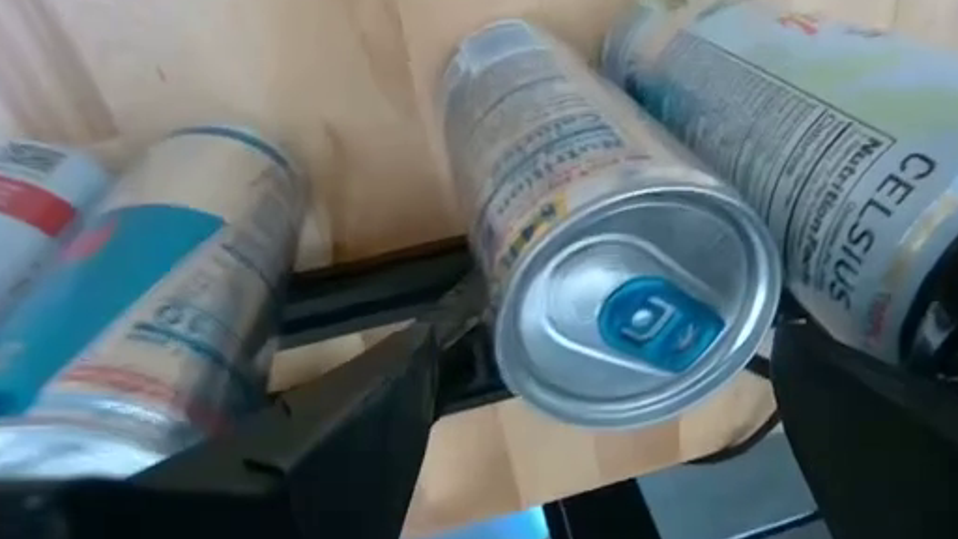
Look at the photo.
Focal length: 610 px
For alignment with the red-banded can at column 32, row 182, how should the TCP move across and up or down in its own frame?
[A] 15.6 centimetres to the left, then 1.3 centimetres up [B] 15.6 centimetres to the right, then 1.3 centimetres up
=> [A]
The distance from the gripper fingertips to the silver can at column 943, row 182 is what?
[A] 3.3 centimetres [B] 6.0 centimetres
=> [B]
What depth does the camera see the red-banded can at column 32, row 182 at?
[A] 24.7 centimetres [B] 36.5 centimetres [C] 16.7 centimetres [D] 11.3 centimetres
=> [C]
